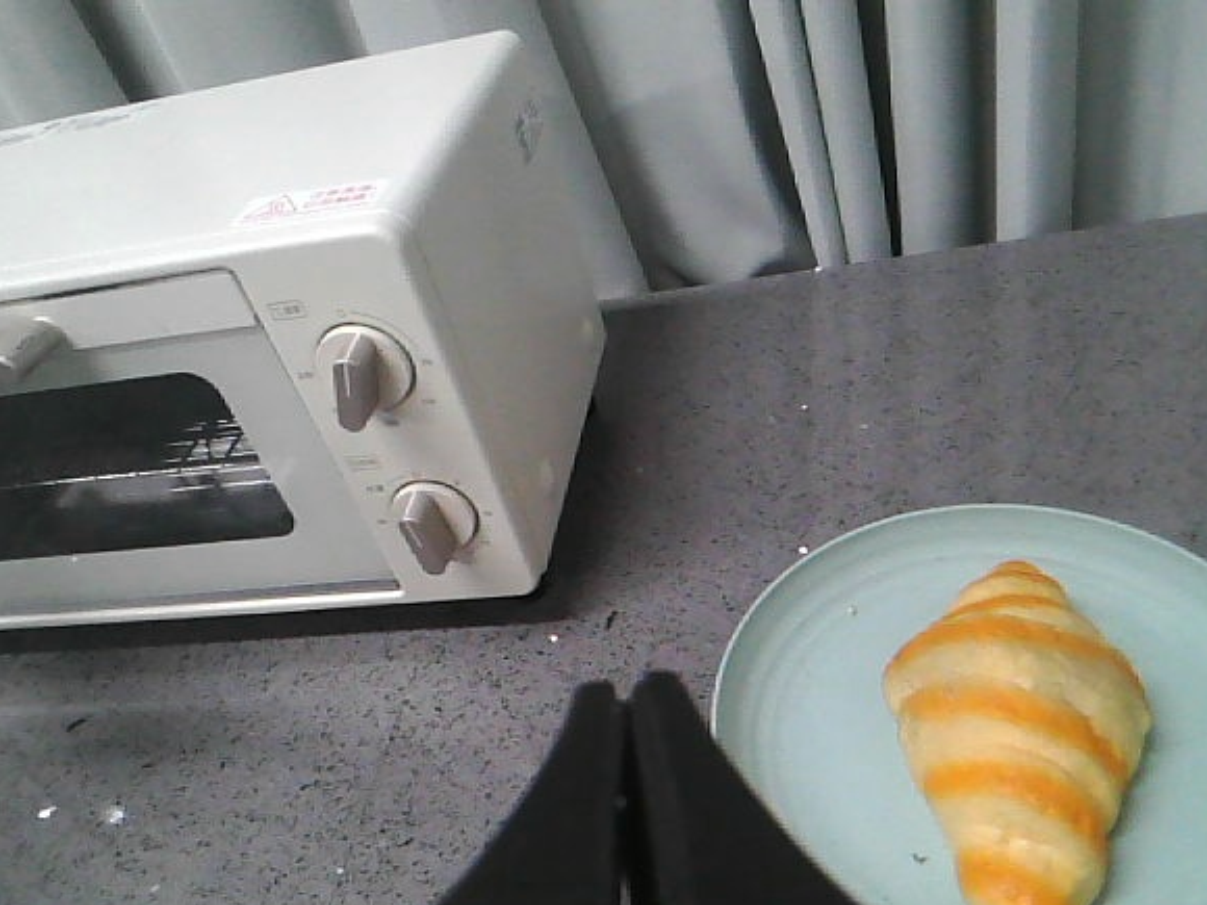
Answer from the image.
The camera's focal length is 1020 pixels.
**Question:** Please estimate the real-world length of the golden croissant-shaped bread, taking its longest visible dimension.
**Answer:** 11.3 cm

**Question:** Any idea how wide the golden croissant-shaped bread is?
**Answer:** 7.7 cm

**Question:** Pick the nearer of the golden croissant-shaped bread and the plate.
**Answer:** the golden croissant-shaped bread

